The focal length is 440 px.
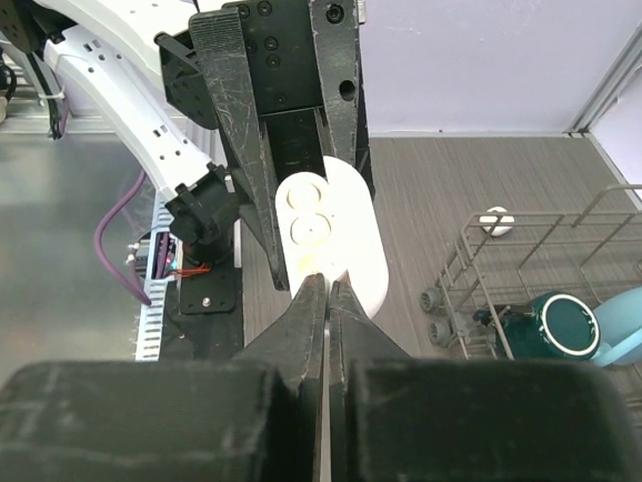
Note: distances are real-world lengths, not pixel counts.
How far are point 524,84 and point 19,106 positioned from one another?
0.917 m

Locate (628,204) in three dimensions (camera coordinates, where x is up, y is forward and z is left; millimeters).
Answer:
(66, 763, -557)

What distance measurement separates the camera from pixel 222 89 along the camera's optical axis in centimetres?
18.8

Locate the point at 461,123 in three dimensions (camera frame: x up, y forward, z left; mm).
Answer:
(243, 888, -291)

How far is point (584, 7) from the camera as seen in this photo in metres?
0.706

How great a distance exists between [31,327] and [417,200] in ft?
1.862

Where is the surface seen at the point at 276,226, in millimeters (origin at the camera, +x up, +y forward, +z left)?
(6, 175, 18)

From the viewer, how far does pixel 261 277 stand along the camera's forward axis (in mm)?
606

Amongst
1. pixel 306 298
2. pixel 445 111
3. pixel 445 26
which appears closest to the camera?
pixel 306 298

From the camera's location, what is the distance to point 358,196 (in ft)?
0.523

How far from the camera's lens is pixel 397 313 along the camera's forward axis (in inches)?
23.25

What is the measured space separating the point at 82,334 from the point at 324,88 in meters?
0.488

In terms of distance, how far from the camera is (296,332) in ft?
0.312

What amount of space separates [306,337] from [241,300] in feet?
1.651

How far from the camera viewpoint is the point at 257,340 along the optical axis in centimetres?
9.3

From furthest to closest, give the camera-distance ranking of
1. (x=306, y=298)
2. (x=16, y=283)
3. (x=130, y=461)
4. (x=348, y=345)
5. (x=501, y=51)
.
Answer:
(x=501, y=51) > (x=16, y=283) > (x=306, y=298) > (x=348, y=345) > (x=130, y=461)

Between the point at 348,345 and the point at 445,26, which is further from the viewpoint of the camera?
the point at 445,26

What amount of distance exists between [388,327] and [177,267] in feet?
0.972

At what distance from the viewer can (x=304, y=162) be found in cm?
22.6

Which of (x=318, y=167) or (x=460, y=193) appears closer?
(x=318, y=167)

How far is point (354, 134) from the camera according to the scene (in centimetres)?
18.6

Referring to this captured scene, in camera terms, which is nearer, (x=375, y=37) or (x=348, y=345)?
(x=348, y=345)
